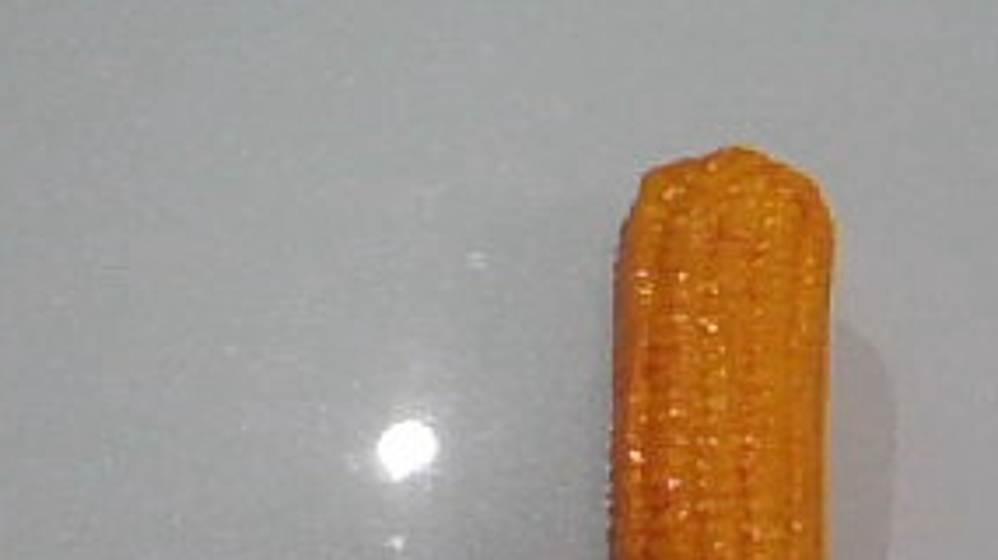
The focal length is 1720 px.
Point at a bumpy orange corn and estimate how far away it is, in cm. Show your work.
Pixel: (726, 239)
Endpoints: (614, 477), (820, 484)
Apparent size = √((820 - 614)² + (484 - 477)²) = 206 px
Actual size ≈ 3.9 cm
Depth = focal length × actual size / apparent size = 1720 × 3.9 / 206 = 32.6 cm
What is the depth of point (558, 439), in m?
0.368
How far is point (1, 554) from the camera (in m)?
0.358
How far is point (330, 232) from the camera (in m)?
0.403
